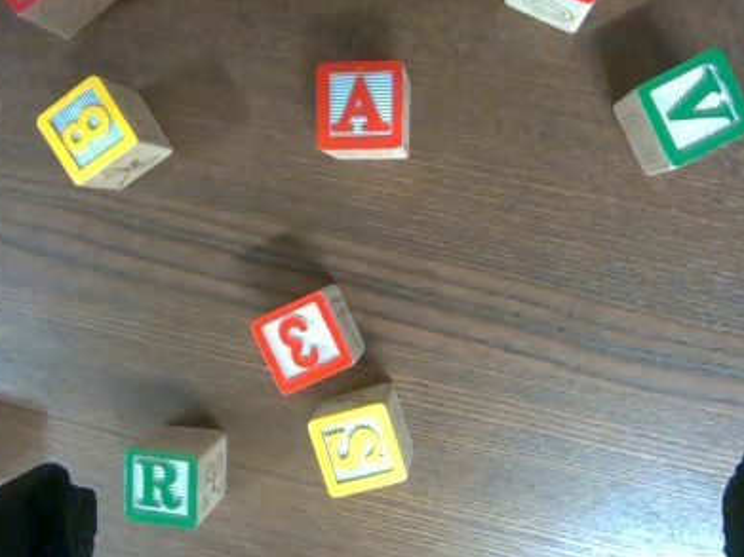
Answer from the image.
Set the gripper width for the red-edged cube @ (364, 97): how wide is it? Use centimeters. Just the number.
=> 3.2
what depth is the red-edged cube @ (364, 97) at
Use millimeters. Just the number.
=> 214
